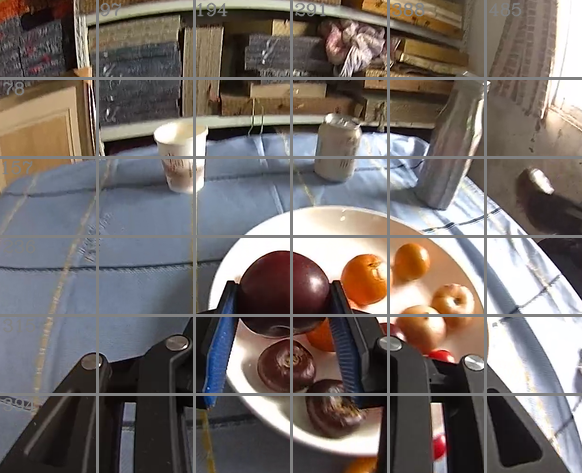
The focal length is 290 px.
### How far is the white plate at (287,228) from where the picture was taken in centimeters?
30.1 centimeters

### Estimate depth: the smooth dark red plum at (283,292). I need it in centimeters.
11.0 centimeters

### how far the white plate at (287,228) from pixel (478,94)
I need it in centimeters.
31.8 centimeters

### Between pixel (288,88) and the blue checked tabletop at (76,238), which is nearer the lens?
The blue checked tabletop at (76,238)

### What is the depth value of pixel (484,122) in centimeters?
126.0 centimeters

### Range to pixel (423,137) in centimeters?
143.0 centimeters

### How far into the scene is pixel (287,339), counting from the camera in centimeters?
21.4 centimeters

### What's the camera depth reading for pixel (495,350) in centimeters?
23.0 centimeters

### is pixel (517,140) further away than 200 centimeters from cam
No

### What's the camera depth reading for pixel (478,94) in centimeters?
29.7 centimeters

